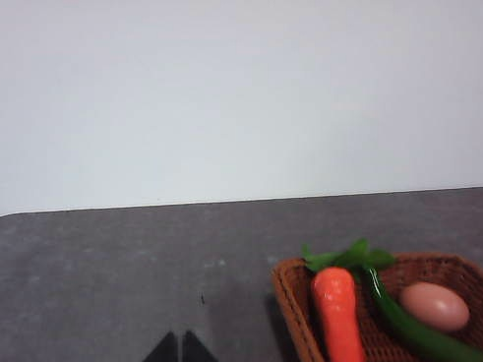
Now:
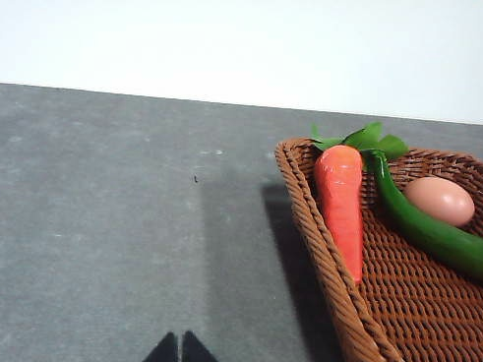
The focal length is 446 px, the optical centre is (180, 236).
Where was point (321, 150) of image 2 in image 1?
[313, 272]
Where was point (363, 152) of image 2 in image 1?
[354, 268]
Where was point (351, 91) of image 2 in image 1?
[339, 176]
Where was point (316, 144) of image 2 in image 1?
[308, 265]
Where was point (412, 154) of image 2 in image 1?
[402, 260]
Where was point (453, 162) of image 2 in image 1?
[442, 263]
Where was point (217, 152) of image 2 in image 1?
[220, 263]
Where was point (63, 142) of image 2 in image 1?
[77, 275]
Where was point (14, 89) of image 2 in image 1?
[27, 218]
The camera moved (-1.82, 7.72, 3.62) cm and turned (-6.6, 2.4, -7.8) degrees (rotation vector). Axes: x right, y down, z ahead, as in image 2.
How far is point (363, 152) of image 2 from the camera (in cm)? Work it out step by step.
Same point in image 1: (354, 268)
Lens distortion: small
Without the rotation = (354, 268) rotated by (6.6, -2.4, 7.8) degrees = (330, 238)
Disparity in y = 238 - 152 = 86 px
Pixels from centre = 238 - 236 = 2 px
Depth = (focal length * move down - pixels from centre * move ahead) / disparity = (446 * 7.72 - 2 * 3.62) / 86 = (3443.12 - 7.24) / 86 = 3435.88 / 86 = 40.0 cm
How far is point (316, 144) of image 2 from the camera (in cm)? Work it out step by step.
Same point in image 1: (308, 265)
Lens distortion: small
Without the rotation = (308, 265) rotated by (6.6, -2.4, 7.8) degrees = (286, 229)
Disparity in y = 229 - 144 = 85 px
Pixels from centre = 229 - 236 = -7 px
Depth = (focal length * move down - pixels from centre * move ahead) / disparity = (446 * 7.72 - (-7) * 3.62) / 85 = (3443.12 - (-25.34)) / 85 = 3468.46 / 85 = 40.8 cm
